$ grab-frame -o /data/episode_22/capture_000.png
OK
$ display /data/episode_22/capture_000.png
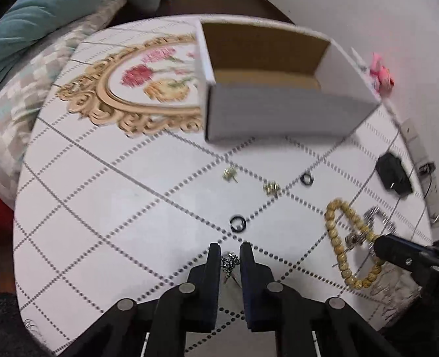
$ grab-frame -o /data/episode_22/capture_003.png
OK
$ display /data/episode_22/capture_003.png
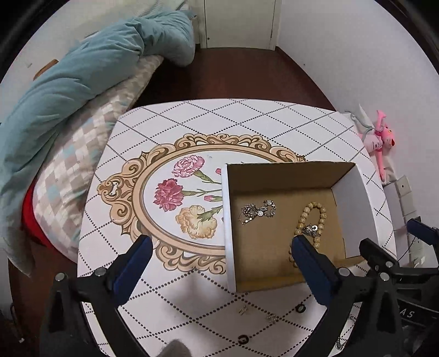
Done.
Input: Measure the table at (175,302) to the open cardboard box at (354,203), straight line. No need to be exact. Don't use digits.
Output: Two hundred fifty-eight millimetres.
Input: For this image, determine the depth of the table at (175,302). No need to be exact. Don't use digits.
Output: One hundred sixty-two millimetres.
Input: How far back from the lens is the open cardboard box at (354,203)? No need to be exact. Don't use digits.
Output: One hundred seventy millimetres.
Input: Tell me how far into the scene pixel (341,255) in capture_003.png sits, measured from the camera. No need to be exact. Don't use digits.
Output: One hundred seventy-nine millimetres.
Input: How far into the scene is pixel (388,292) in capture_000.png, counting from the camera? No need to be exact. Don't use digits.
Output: One hundred thirty-seven millimetres.
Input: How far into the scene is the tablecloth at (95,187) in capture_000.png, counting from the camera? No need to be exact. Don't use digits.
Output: One hundred fifty-nine millimetres.
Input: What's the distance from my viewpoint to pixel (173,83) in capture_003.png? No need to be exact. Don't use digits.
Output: One thousand one hundred eighteen millimetres.
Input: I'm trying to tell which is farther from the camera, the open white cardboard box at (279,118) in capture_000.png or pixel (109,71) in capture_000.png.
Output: Pixel (109,71) in capture_000.png.
